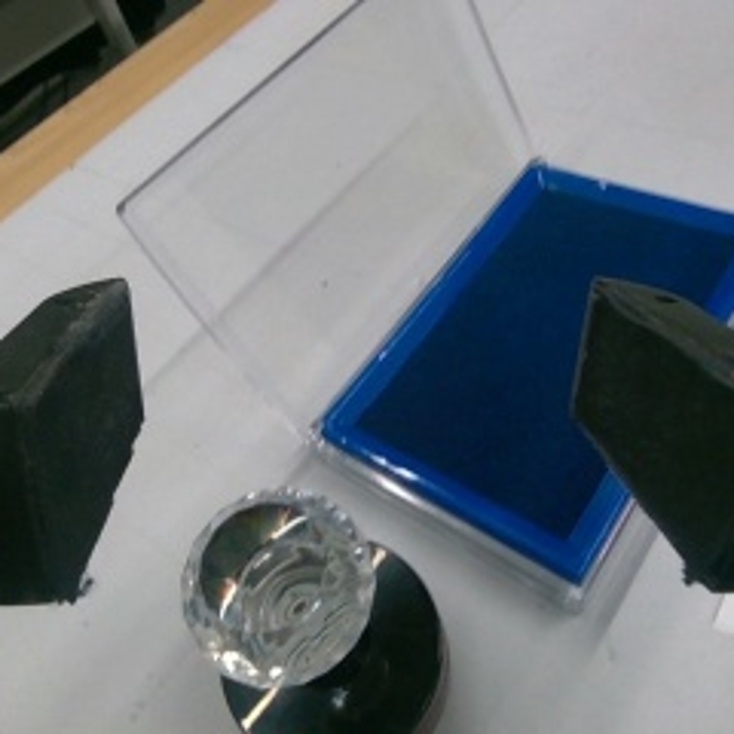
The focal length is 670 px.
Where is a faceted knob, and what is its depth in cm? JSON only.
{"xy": [276, 585], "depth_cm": 11.3}
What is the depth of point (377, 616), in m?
0.152
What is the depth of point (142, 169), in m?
0.335
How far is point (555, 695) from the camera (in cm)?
15.5
